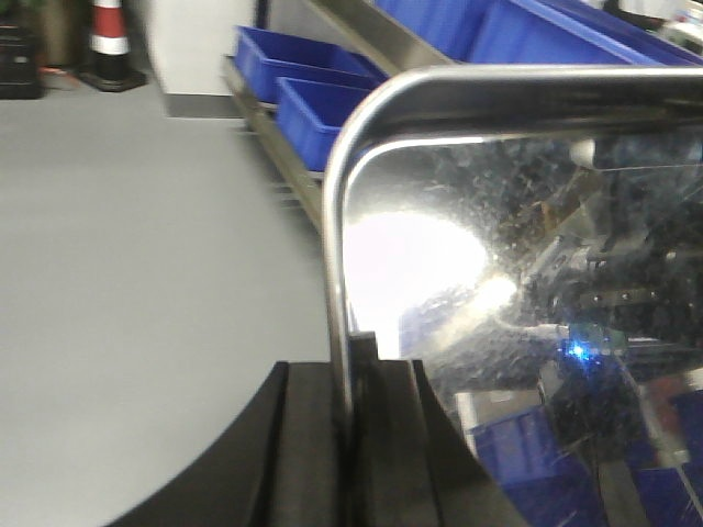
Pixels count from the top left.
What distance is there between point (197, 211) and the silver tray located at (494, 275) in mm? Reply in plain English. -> The Euclidean distance from point (197, 211) to the silver tray located at (494, 275) measures 1715 mm.
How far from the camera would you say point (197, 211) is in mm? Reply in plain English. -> The camera depth at point (197, 211) is 1837 mm.
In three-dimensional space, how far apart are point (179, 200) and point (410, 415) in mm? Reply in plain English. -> Straight-line distance, point (179, 200) to point (410, 415): 1859 mm.
